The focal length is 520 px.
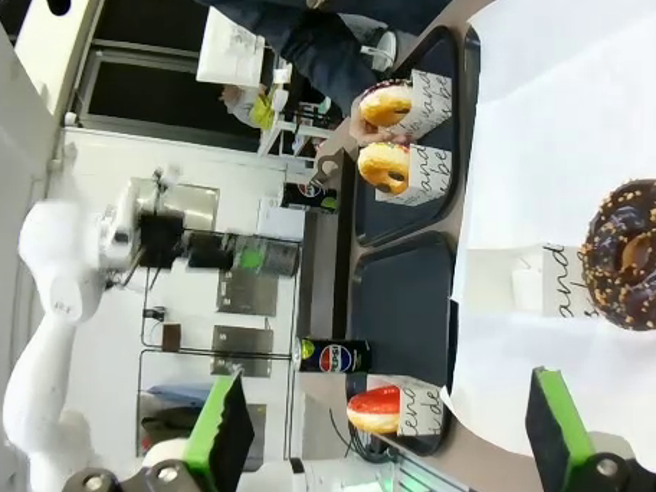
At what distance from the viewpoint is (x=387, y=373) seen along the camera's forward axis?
0.69 metres

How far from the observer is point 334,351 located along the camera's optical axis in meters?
0.73

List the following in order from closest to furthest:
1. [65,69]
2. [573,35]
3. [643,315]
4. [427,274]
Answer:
[643,315]
[573,35]
[427,274]
[65,69]

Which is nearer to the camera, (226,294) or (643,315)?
(643,315)

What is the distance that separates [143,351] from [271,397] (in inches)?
36.69

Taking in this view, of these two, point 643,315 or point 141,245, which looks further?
point 141,245

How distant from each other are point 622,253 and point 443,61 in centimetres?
41.8

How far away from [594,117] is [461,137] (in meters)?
0.23

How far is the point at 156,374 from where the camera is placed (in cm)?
337.2

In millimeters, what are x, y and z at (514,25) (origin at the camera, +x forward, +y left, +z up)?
(445, -174, 210)

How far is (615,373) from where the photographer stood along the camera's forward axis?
0.985 feet

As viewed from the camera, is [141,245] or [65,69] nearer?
[141,245]

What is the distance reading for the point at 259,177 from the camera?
12.257 ft

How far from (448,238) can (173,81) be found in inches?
139.72

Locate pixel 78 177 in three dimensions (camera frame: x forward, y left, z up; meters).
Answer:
(3.473, 1.800, 0.481)

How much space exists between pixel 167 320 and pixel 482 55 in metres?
3.25

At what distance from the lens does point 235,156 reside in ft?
12.18

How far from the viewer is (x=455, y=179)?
567 mm

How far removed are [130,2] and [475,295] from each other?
4029 millimetres

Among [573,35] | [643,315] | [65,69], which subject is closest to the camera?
[643,315]

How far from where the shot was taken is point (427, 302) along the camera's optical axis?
0.60m

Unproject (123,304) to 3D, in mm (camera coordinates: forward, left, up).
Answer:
(3362, 1389, -394)

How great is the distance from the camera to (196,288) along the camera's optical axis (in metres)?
3.48
